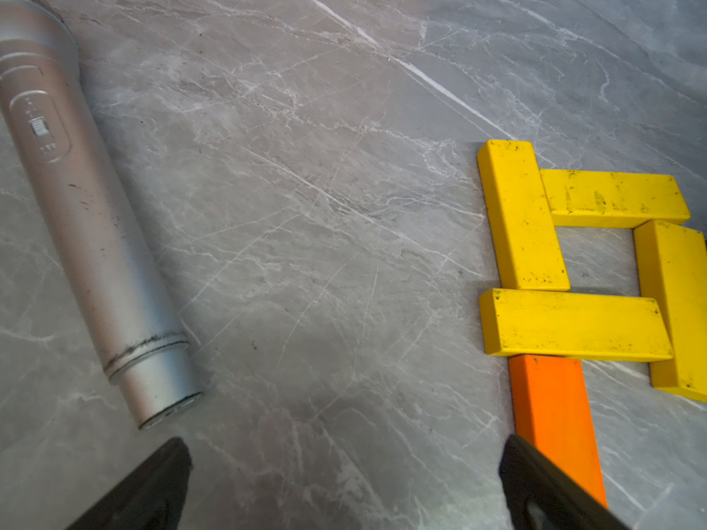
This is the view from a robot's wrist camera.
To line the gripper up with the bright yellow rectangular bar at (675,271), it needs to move 18 cm to the right.
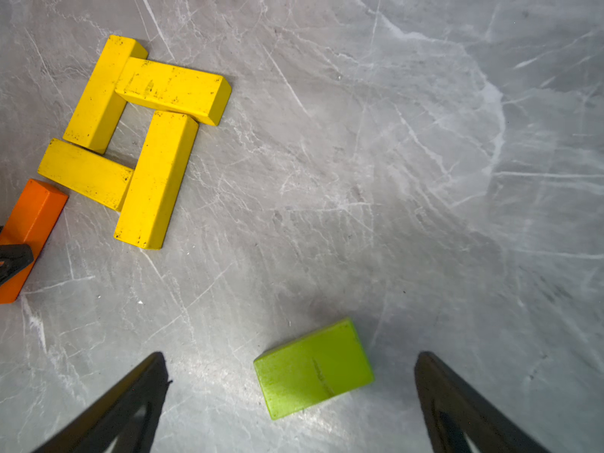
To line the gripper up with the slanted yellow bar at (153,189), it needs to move 10 cm to the left.
